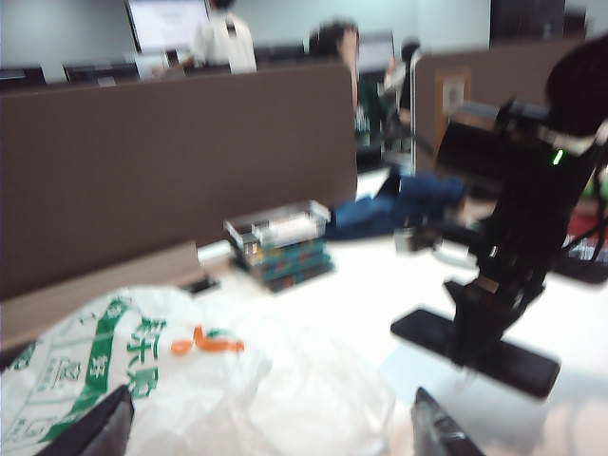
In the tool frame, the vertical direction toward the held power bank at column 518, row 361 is down.
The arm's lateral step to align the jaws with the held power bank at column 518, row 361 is 18.7 centimetres to the right.
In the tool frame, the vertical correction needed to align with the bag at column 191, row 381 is 16.7 centimetres down.
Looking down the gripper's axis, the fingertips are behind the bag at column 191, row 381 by 15.4 centimetres.
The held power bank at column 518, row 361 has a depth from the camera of 37.8 centimetres.
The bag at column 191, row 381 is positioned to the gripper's left.
